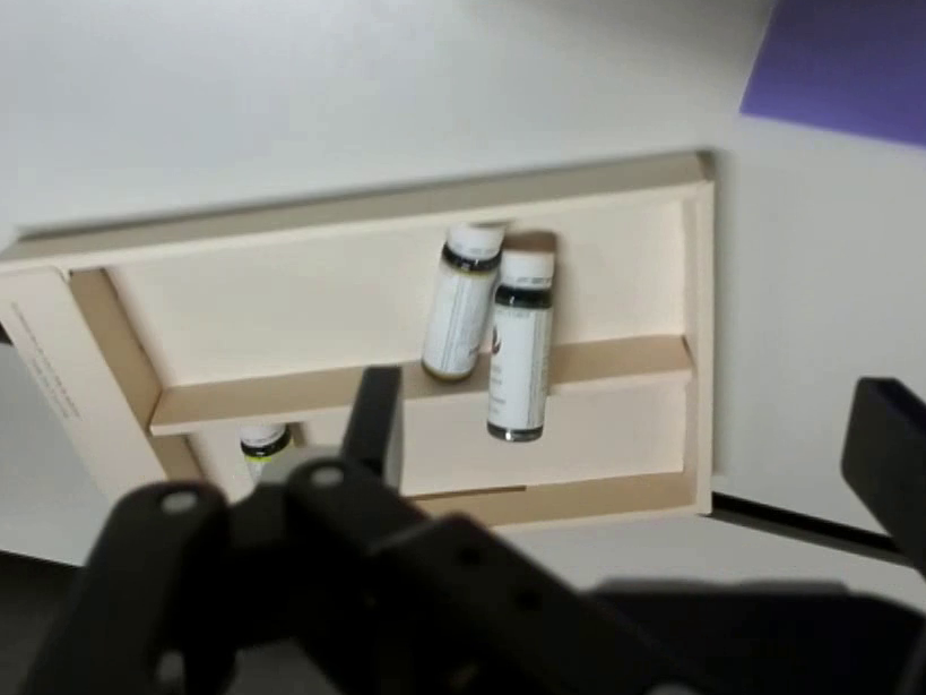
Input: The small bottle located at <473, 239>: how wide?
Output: 0.9 inches.
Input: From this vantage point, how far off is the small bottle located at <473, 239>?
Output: 12.5 inches.
